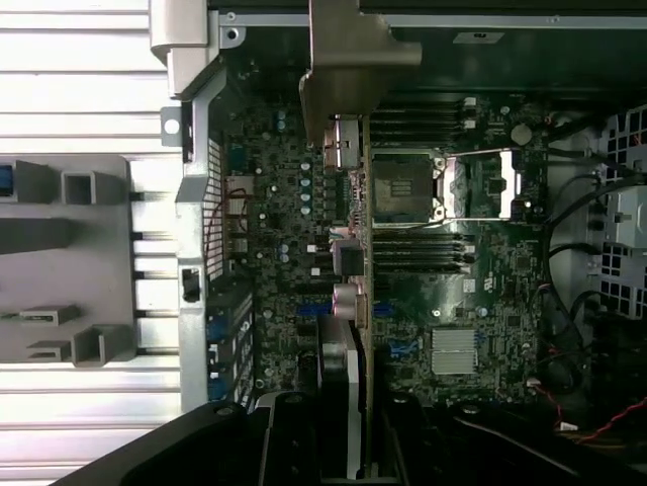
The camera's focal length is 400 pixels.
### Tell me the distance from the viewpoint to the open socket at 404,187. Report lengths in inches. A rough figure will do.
15 inches

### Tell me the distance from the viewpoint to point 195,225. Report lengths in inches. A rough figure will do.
9 inches

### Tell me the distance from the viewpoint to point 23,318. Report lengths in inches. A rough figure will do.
15 inches

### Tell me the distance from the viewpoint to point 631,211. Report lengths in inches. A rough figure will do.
12 inches

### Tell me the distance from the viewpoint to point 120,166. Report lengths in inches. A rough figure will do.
15 inches

